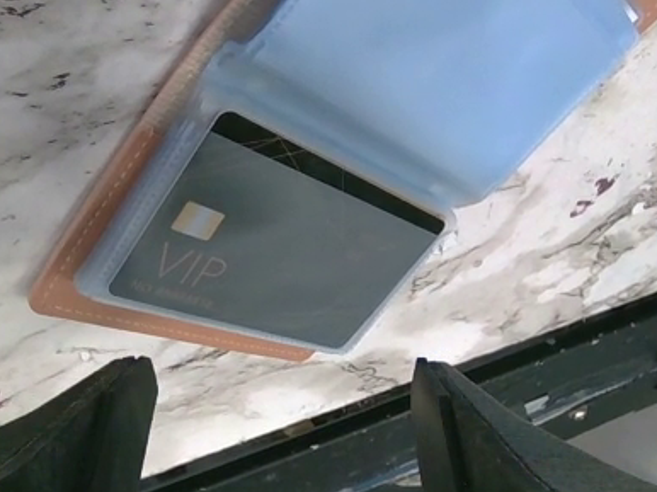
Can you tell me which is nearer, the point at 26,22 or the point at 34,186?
the point at 26,22

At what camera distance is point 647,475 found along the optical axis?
65.2cm

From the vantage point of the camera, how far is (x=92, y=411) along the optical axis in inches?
4.31

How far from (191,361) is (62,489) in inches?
4.85

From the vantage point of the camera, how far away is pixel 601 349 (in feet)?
1.21

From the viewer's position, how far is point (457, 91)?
0.17 m

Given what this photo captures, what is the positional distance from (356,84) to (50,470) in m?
0.10

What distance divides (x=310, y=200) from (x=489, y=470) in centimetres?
9.3

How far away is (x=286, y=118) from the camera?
0.15 metres

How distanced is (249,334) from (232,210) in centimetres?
4.6

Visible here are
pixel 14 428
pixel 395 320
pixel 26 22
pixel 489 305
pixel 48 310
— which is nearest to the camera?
pixel 14 428

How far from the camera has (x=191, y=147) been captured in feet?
0.48

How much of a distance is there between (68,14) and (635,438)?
53.4cm

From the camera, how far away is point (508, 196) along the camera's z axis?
9.03 inches

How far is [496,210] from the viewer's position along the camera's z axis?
0.23 m

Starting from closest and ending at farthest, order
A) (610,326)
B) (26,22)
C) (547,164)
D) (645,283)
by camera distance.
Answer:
1. (26,22)
2. (547,164)
3. (645,283)
4. (610,326)

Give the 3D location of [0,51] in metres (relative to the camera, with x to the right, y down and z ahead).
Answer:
(-0.062, -0.037, 0.126)

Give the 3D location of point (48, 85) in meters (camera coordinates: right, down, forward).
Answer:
(-0.057, -0.032, 0.135)

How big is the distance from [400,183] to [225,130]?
0.06 meters

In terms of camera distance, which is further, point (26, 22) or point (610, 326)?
point (610, 326)

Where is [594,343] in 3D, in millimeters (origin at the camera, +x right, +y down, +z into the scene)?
(143, 52, 359)

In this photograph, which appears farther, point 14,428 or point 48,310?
point 48,310

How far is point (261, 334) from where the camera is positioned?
7.63 inches
